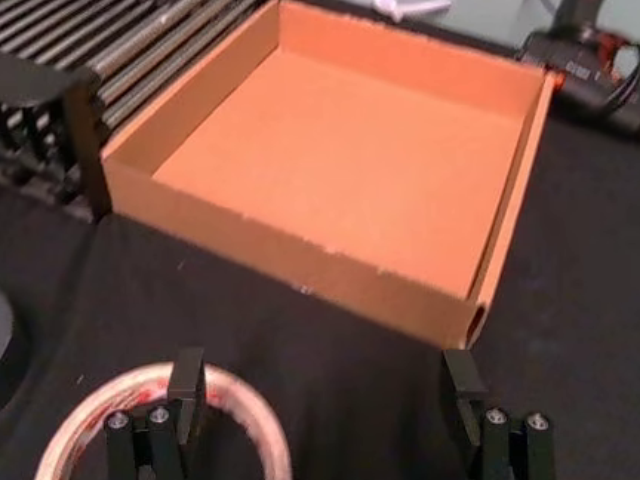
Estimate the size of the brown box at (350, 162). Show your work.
True span ≈ 19.9 cm
Opposite edges: (157, 101), (516, 216)
Span in pixels = √((516 - 157)² + (216 - 101)²) = 377 px
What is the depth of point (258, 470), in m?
0.225
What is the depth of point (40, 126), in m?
0.295
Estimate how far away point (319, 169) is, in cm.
35.2
